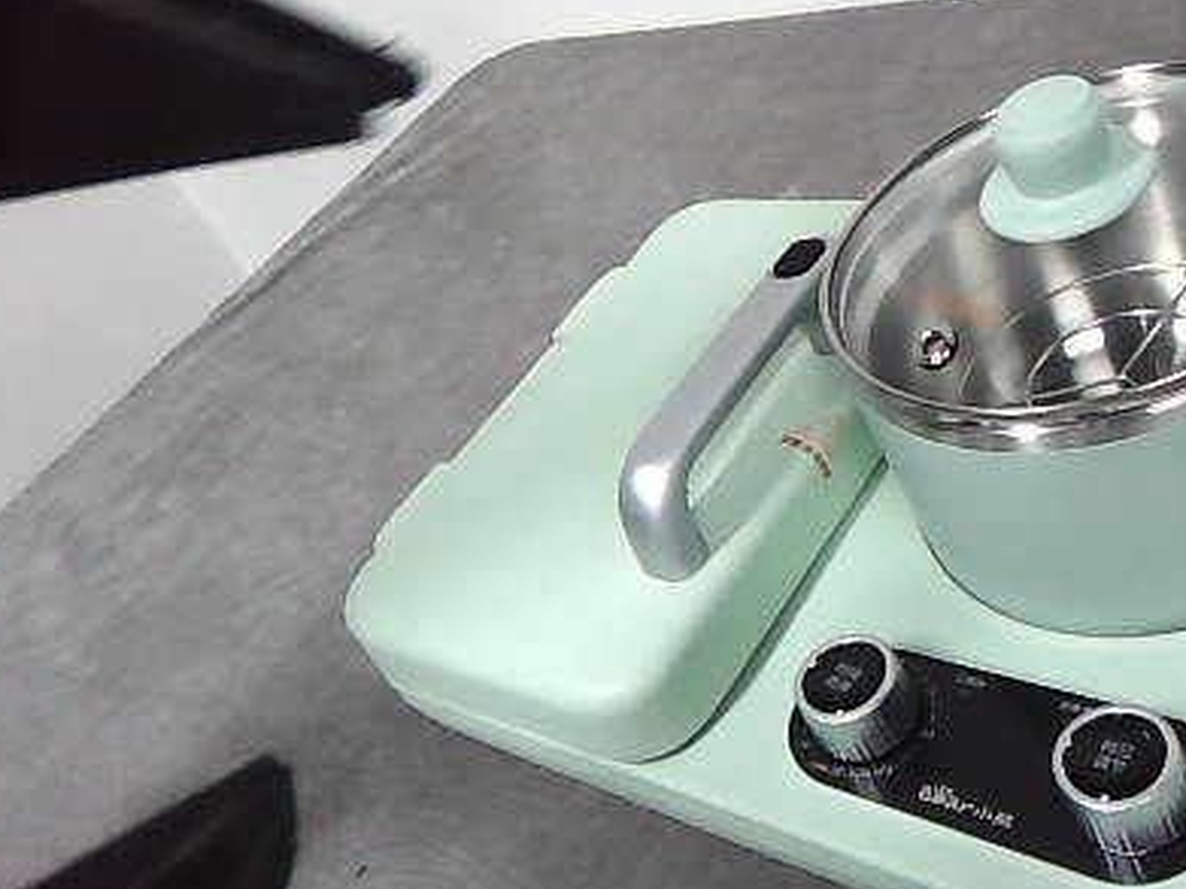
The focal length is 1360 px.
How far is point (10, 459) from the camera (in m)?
1.46
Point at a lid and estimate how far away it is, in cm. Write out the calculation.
Location: (1129, 244)
Edges: (1077, 80), (1121, 435)
Size in pixels = sqrt((1121 - 1077)^2 + (435 - 80)^2) = 358 px
Actual size ≈ 9.6 cm
Depth = focal length * actual size / size in pixels = 1360 * 9.6 / 358 = 36.5 cm
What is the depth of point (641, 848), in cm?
48.4
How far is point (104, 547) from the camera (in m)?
0.78
